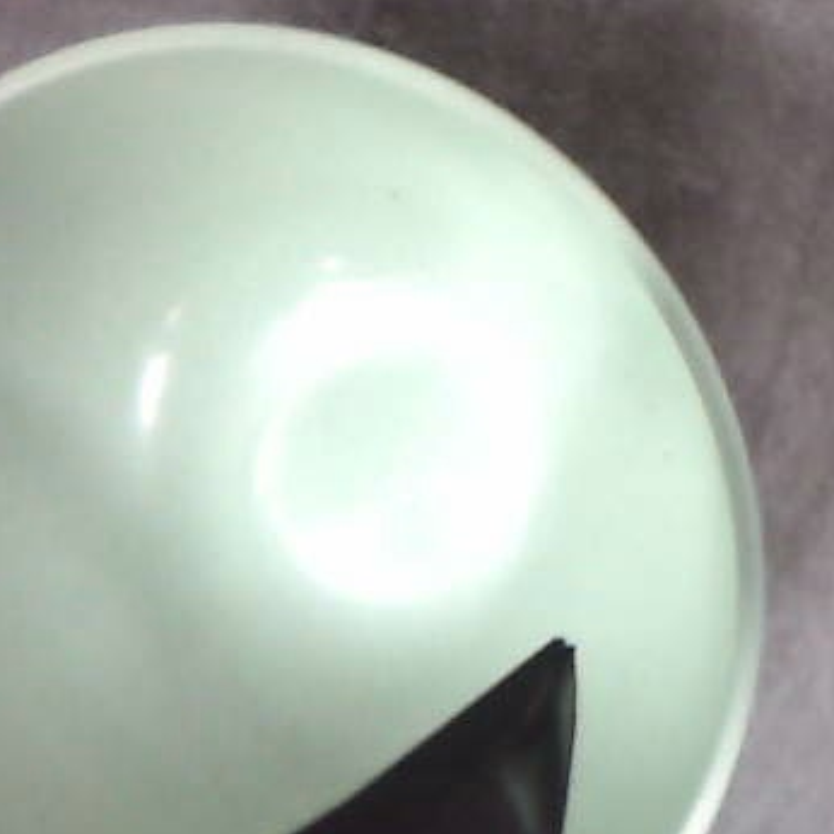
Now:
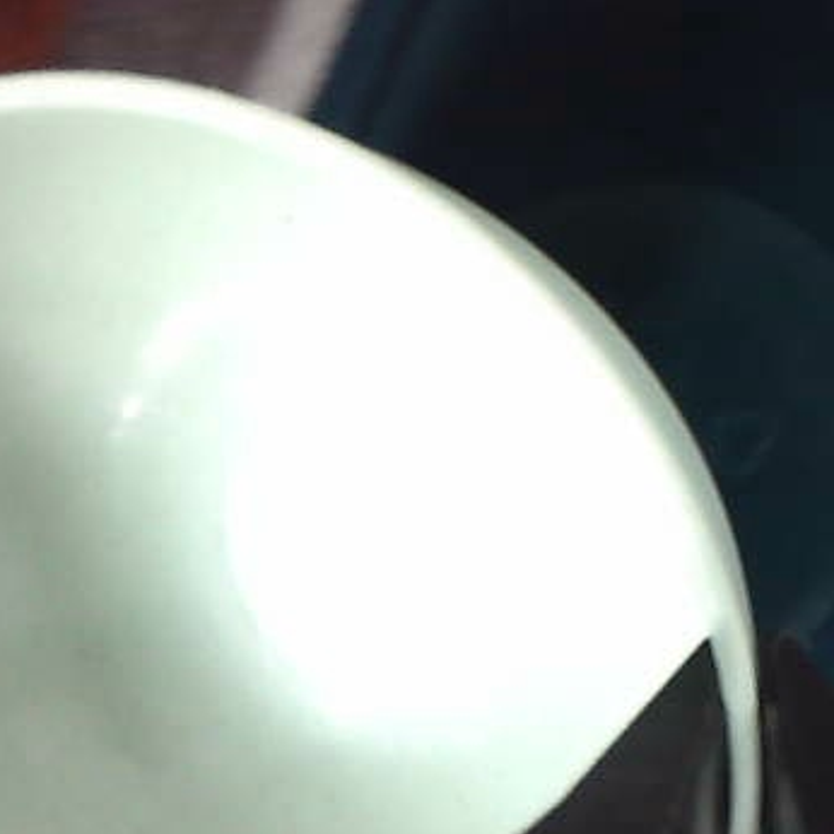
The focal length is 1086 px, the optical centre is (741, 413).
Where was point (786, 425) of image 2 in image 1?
out of view
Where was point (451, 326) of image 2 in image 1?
out of view
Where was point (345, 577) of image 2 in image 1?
out of view
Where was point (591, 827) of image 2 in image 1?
on the gripper
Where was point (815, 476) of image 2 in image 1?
out of view
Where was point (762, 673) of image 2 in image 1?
on the gripper
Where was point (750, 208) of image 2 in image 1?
out of view
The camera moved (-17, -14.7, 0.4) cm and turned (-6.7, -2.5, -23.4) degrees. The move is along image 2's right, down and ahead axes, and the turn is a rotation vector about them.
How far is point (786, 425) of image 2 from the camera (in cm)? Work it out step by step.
Same point in image 1: out of view, so can't triangulate
Depth: about 19.2 cm
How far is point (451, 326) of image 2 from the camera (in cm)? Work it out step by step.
Same point in image 1: out of view, so can't triangulate
Depth: about 14.0 cm
